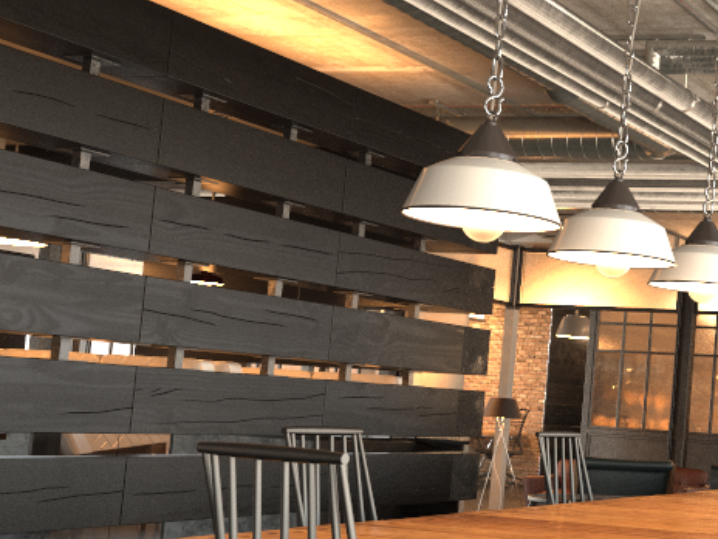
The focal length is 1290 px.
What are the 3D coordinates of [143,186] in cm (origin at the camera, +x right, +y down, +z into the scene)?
(-84, -34, 628)

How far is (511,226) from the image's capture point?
3.28m

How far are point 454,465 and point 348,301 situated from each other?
4.24ft

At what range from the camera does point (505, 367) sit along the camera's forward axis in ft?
44.6

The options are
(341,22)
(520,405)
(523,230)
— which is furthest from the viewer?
(520,405)

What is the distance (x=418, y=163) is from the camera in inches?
308

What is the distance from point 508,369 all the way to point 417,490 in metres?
5.82

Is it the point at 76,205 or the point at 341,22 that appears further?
the point at 341,22

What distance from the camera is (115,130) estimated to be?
20.2ft

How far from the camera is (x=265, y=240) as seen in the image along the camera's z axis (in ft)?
22.5

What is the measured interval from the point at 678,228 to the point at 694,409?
1.95 metres

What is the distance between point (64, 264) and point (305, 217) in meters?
3.16

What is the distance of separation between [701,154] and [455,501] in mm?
2623

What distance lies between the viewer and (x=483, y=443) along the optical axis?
1922 centimetres

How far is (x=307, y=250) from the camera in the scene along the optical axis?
7.10 m

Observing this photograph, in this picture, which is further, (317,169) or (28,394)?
(317,169)

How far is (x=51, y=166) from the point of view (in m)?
5.92

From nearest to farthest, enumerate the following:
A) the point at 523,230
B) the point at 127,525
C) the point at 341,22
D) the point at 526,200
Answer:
the point at 526,200, the point at 523,230, the point at 127,525, the point at 341,22

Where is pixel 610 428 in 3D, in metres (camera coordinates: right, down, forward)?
(2.54, 1.70, 14.00)

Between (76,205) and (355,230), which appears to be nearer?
(76,205)

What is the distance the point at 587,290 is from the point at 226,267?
709cm

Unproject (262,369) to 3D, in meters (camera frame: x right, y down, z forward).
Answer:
(-0.44, 0.50, 7.10)

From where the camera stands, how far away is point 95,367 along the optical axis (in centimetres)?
610
